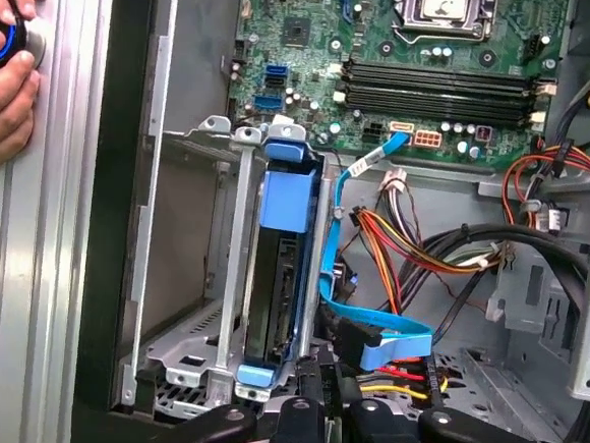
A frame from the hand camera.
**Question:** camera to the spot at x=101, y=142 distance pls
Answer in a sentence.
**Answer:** It's roughly 18.1 centimetres from the lens.

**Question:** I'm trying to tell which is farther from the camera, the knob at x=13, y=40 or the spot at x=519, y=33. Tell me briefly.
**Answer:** the knob at x=13, y=40

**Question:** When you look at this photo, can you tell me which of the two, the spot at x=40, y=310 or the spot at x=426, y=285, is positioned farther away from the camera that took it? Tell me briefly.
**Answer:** Looks like the spot at x=40, y=310.

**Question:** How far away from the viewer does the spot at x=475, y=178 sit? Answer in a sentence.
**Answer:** I'd say 31.9 centimetres.

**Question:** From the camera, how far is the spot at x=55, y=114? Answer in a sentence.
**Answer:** I'd say 37.7 centimetres.

